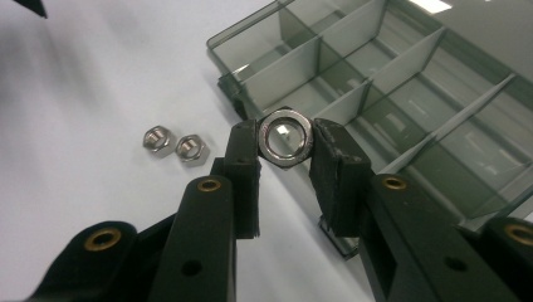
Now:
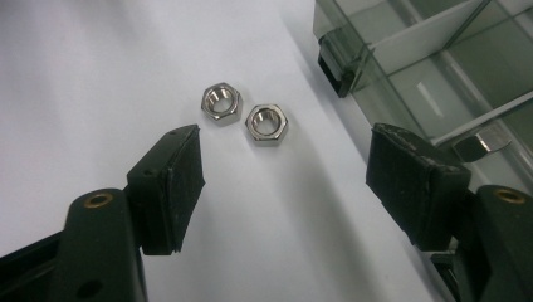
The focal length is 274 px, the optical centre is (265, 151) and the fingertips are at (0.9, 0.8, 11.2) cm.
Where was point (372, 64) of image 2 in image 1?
[246, 94]
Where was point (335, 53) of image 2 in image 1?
[225, 91]
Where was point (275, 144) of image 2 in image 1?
[200, 163]
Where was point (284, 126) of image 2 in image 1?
[203, 148]
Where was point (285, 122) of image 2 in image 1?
[204, 146]
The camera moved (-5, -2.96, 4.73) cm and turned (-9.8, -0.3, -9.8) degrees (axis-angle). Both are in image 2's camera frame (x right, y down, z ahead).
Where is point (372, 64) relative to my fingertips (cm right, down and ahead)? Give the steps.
Match in image 1: (246, 94)
Lens distortion: small
With the camera's turn undone = (246, 94) rotated by (9.8, 0.3, 9.8) degrees = (261, 41)
Parallax in x = 261 − 372 = -111 px
Pixels from centre = 261 − 265 = -4 px
Depth = (focal length × move right − pixels from centre × move ahead) ÷ parallax = (274 × (-5) − (-4) × 4.73) ÷ (-111) = (-1370 − (-18.92)) ÷ (-111) = -1351.08 ÷ (-111) = 12.2 cm
Right of the camera = (x − centre x) × depth ÷ focal length = (372 − 265) × 12.2 ÷ 274 = 4.8 cm
Down from the camera = (y − centre y) × depth ÷ focal length = (64 − 151) × 12.2 ÷ 274 = -3.9 cm
Offset = (right, down, depth) − fingertips = (4.8, -3.9, 12.2) − (0.9, 0.8, 11.2) = (3.9, -4.7, 1.0) cm
Between the fingers? no
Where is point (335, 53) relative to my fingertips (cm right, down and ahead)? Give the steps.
Match in image 1: (225, 91)
Lens distortion: small
With the camera's turn undone = (225, 91) rotated by (9.8, 0.3, 9.8) degrees = (240, 33)
Parallax in x = 240 − 335 = -95 px
Pixels from centre = 240 − 265 = -25 px
Depth = (focal length × move right − pixels from centre × move ahead) ÷ parallax = (274 × (-5) − (-25) × 4.73) ÷ (-95) = (-1370 − (-118.25)) ÷ (-95) = -1251.75 ÷ (-95) = 13.2 cm
Right of the camera = (x − centre x) × depth ÷ focal length = (335 − 265) × 13.2 ÷ 274 = 3.4 cm
Down from the camera = (y − centre y) × depth ÷ focal length = (53 − 151) × 13.2 ÷ 274 = -4.7 cm
Offset = (right, down, depth) − fingertips = (3.4, -4.7, 13.2) − (0.9, 0.8, 11.2) = (2.5, -5.5, 2.0) cm
Between the fingers? no
